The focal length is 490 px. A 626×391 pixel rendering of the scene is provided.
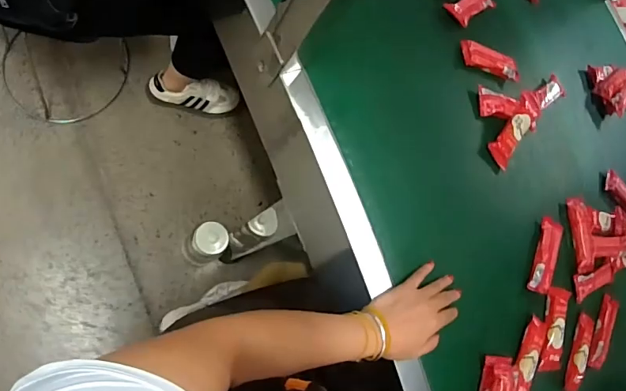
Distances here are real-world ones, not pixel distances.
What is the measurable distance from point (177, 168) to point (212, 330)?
2.703 feet

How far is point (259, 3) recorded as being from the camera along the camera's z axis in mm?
644

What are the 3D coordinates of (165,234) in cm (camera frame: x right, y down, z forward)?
(-35.8, 9.9, 115.1)

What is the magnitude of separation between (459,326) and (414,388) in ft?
0.376

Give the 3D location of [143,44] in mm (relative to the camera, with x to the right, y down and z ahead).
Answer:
(-464, -420, 1244)

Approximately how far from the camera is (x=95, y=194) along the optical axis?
108.9cm

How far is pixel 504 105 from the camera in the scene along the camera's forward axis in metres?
0.777

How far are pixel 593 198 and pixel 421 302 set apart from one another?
1.728 feet

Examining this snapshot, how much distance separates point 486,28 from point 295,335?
0.666m

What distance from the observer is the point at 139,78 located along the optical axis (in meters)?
1.209

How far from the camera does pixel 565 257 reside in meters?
0.808

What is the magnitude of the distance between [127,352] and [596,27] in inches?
48.33

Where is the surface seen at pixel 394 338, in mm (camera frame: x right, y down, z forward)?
(104, 174, 571)

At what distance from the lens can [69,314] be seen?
40.20 inches

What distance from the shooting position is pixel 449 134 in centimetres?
74.9

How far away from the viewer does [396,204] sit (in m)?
0.685

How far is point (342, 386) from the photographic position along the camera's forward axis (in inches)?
27.19

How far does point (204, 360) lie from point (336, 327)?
18.7 centimetres
